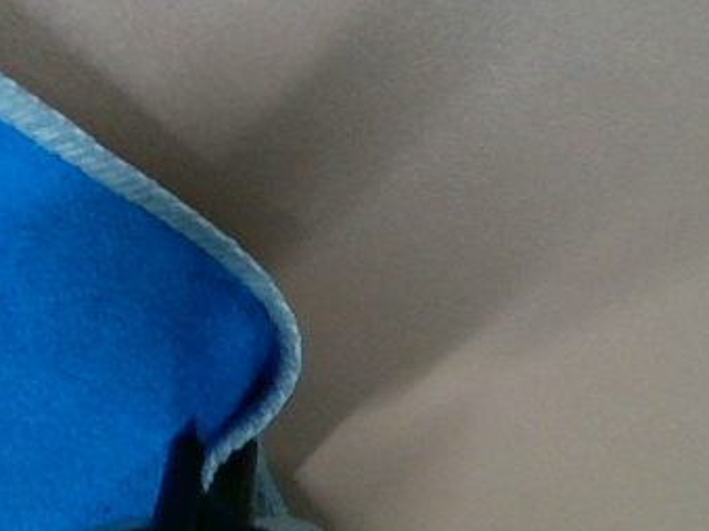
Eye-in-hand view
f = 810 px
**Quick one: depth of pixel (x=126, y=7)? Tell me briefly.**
About 122 mm.

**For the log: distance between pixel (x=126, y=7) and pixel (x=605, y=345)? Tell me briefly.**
About 114 mm apart.

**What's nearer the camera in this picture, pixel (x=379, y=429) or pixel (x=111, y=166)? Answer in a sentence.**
Pixel (x=111, y=166) is nearer.

